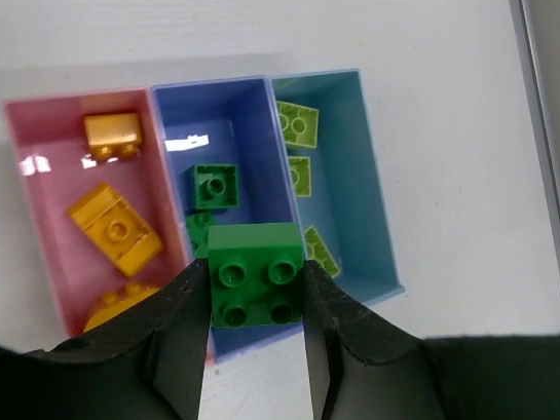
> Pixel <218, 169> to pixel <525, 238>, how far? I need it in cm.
38.4 centimetres
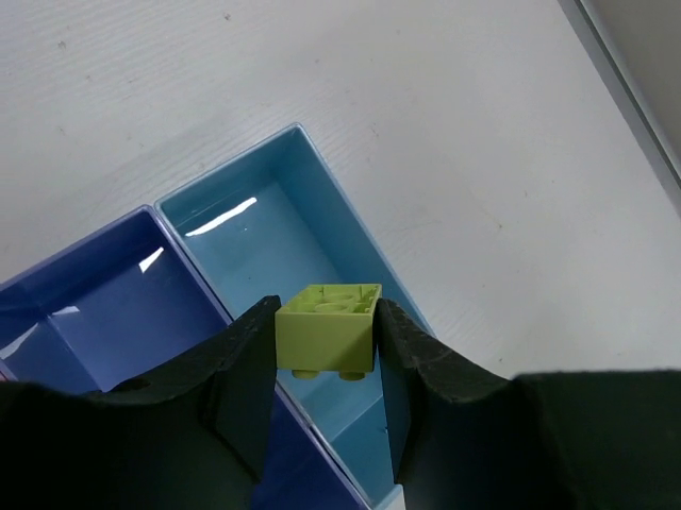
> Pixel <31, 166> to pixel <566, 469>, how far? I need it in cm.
26.3 centimetres
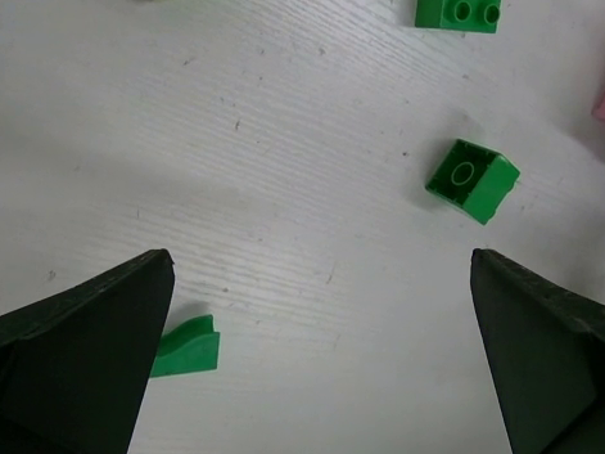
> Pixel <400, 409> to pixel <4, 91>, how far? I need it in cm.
26.3 centimetres
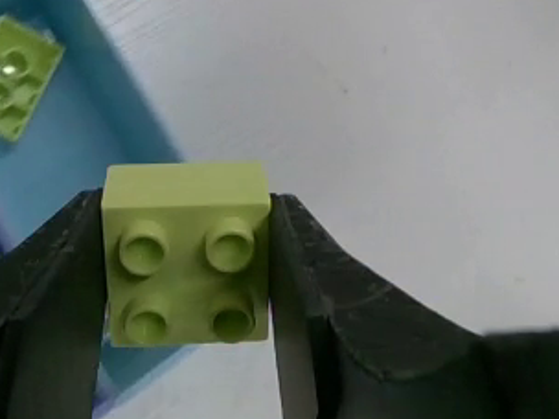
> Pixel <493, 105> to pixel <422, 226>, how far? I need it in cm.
9.3 centimetres
